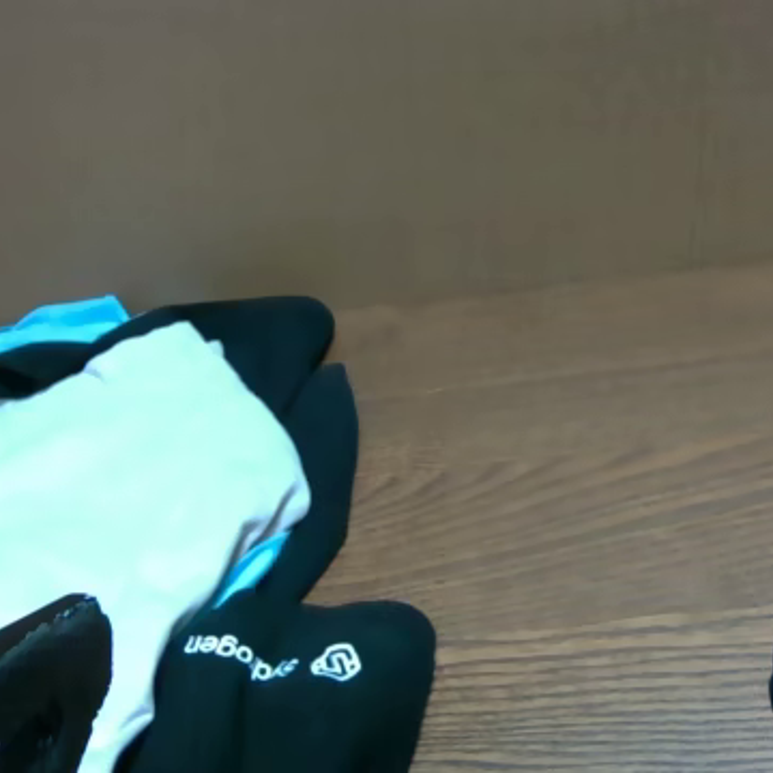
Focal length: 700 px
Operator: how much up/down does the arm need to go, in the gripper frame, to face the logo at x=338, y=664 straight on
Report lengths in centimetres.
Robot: down 13.5
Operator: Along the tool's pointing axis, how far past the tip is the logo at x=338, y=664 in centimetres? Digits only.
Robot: 11.8
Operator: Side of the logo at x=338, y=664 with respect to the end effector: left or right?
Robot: left
